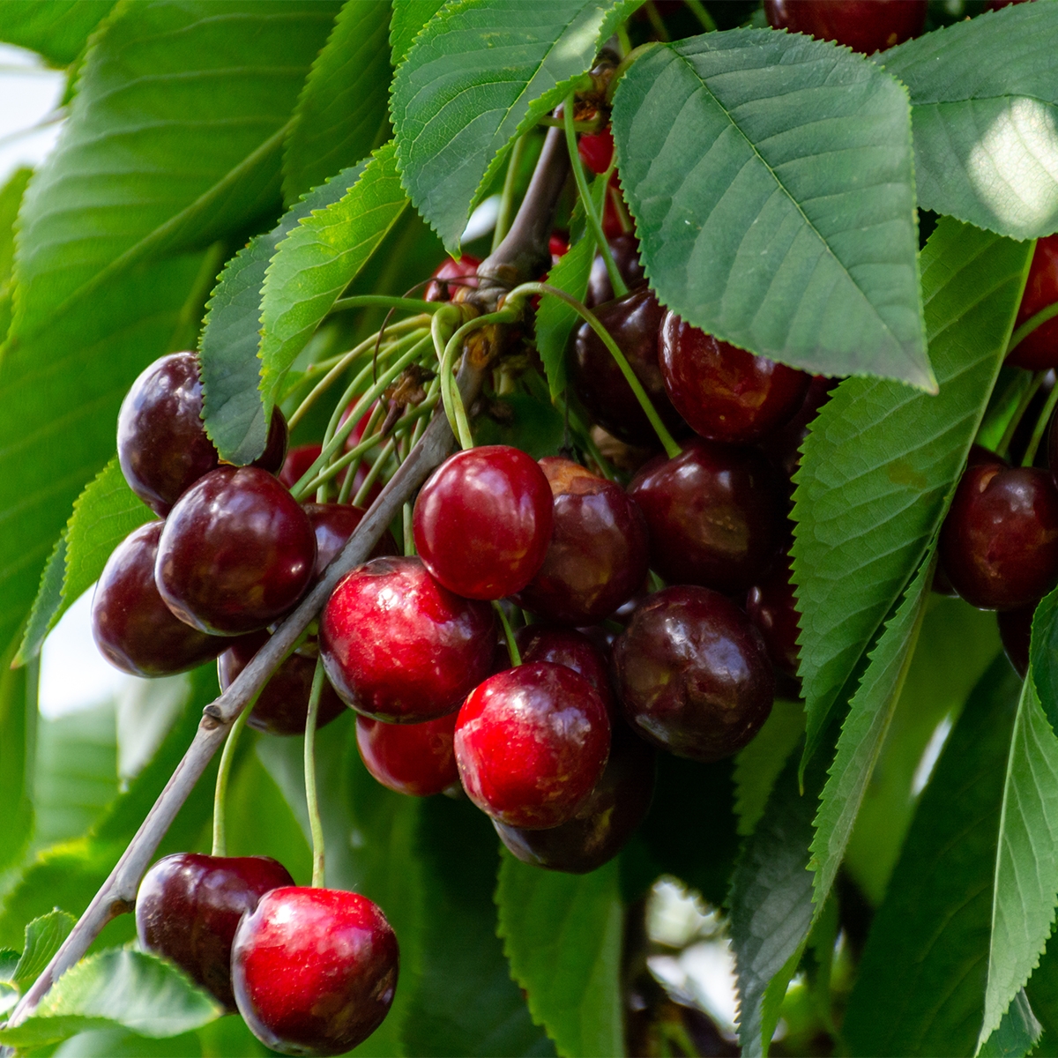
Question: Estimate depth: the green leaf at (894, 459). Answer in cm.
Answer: 25

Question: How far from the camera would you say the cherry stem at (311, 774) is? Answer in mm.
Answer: 245

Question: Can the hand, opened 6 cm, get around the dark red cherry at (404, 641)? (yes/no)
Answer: yes

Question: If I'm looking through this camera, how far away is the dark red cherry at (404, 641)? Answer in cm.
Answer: 23

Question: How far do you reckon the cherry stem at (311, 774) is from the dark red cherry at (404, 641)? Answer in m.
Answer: 0.03

